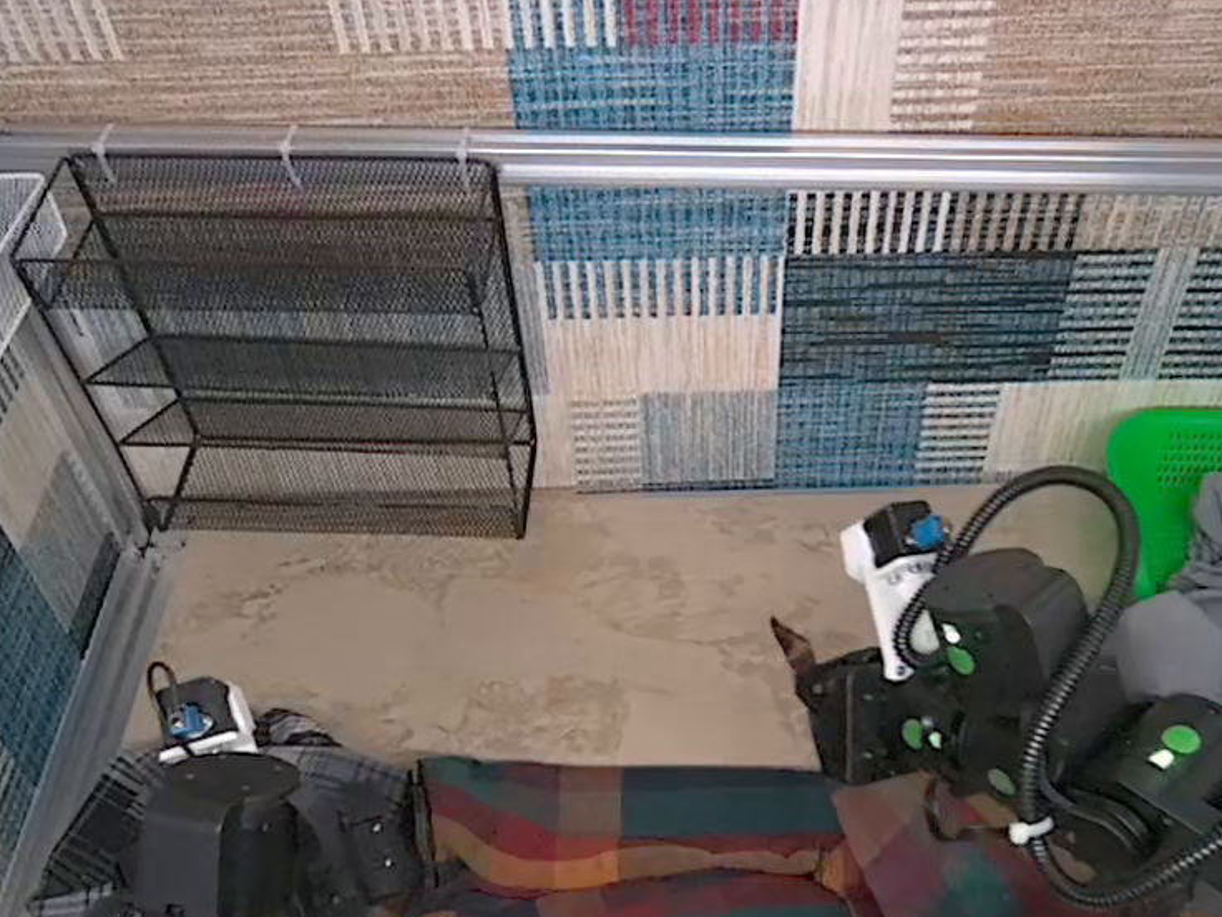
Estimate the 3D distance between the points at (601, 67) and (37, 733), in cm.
73.2
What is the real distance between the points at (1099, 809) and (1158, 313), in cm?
73.2
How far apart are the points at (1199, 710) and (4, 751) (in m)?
0.930
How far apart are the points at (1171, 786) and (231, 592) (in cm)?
90.6
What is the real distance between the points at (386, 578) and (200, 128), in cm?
41.1
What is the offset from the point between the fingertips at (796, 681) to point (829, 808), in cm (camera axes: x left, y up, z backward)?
-1.9, -7.6, 0.9
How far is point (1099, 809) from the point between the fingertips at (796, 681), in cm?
25.8
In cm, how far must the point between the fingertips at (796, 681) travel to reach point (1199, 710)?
26.5
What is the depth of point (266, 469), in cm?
123.5
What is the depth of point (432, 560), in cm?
119.4
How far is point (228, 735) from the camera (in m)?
0.631
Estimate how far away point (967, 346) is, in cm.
115.3
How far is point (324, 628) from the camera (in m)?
1.154
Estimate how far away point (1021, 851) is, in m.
0.559
